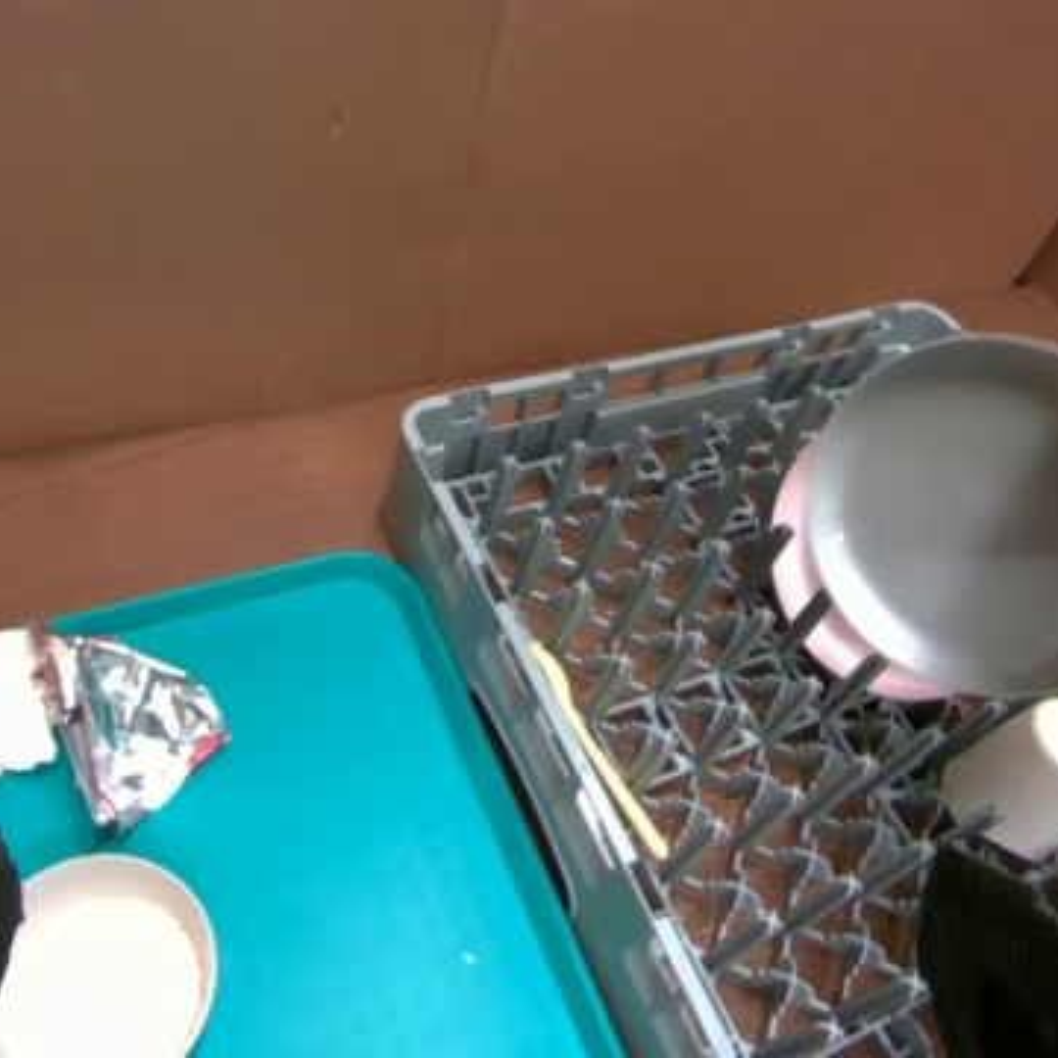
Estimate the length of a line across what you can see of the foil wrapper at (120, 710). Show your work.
Actual size ≈ 7.7 cm
Edges: (61, 736), (193, 680)
Size in pixels = √((193 − 61)² + (736 − 680)²) = 143 px
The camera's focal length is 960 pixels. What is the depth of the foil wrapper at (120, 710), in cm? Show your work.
Depth = focal length × actual size / size in pixels = 960 × 7.7 / 143 = 51.7 cm
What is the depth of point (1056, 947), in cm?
7.5
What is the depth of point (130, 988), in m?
0.484
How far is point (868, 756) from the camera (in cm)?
61.8
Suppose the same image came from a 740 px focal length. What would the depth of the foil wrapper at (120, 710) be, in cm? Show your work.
Depth = focal length × actual size / size in pixels = 740 × 7.7 / 143 = 39.8 cm
